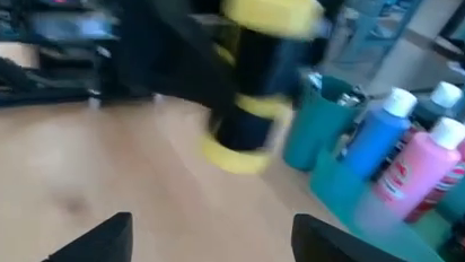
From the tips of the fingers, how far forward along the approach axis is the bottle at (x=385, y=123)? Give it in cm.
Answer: 31.2 cm
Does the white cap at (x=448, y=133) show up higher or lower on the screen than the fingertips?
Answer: Higher
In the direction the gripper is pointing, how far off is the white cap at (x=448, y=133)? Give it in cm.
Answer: 27.4 cm
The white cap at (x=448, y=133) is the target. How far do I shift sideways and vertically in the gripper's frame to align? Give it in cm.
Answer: 26.9 cm to the right, then 4.5 cm down
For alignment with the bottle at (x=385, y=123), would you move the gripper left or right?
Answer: Right
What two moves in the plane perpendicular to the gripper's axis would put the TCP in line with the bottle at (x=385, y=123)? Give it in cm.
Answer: 22.1 cm to the right, then 4.4 cm down
